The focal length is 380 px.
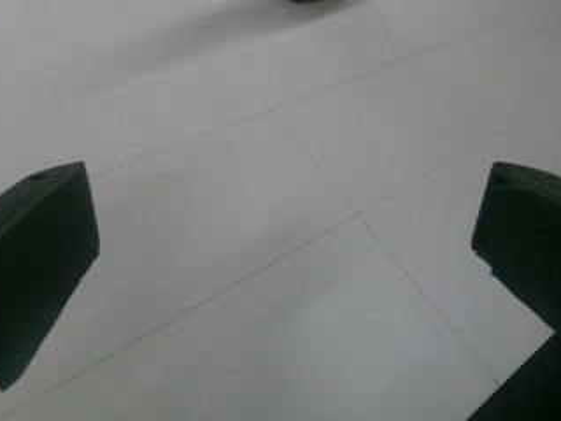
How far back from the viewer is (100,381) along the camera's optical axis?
0.16 metres

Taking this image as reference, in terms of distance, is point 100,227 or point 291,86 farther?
point 291,86

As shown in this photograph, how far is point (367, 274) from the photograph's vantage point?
8.09 inches

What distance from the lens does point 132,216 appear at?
0.652ft

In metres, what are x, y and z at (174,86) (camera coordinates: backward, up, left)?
(-0.254, 0.084, 0.072)

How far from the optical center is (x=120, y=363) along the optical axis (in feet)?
0.53

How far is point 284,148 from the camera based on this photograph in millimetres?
241

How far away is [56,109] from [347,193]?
0.609 ft

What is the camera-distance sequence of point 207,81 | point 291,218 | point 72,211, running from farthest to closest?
point 207,81, point 291,218, point 72,211

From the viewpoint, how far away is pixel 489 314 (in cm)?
20.6

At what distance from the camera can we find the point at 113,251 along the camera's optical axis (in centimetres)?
18.7

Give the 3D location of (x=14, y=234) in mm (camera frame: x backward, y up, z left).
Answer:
(-59, -4, 43)

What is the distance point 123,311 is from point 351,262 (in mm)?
118

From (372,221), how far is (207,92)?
138 millimetres

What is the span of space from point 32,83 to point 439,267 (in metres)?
0.27

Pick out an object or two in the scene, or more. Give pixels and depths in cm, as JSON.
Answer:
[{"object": "bench", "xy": [241, 218], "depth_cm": 21.0}]

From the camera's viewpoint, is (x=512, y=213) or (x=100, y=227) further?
(x=100, y=227)

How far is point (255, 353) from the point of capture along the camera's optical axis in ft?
0.57
